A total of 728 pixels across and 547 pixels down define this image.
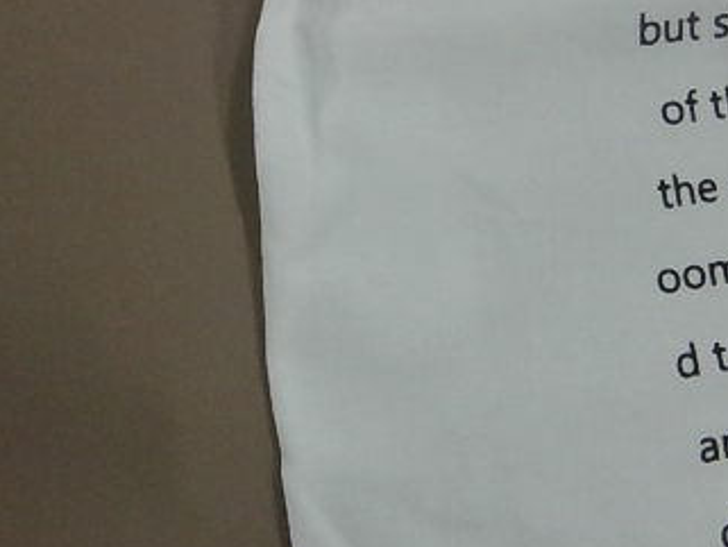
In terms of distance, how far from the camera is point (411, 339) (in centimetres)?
26.8

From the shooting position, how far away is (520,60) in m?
0.278

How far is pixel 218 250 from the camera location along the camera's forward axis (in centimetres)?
26.1

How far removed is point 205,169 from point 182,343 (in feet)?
0.142

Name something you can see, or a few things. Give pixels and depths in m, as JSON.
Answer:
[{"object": "shirt", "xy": [543, 314], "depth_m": 0.275}]

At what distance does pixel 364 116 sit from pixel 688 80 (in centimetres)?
9.3

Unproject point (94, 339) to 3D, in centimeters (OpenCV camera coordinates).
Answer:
(-6.4, 1.6, 25.4)

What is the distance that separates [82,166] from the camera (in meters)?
0.255

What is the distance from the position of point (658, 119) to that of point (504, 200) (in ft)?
0.167

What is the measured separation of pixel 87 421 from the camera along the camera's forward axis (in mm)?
253

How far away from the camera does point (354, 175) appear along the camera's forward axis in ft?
0.874

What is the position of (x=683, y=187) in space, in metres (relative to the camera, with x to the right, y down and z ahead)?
(0.087, -0.023, 0.286)

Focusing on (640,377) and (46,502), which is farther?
(640,377)

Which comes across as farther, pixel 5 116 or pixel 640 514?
pixel 640 514

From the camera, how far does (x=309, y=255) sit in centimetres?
26.3

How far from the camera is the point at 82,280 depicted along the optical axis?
0.833 feet

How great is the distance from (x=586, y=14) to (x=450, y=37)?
0.129ft
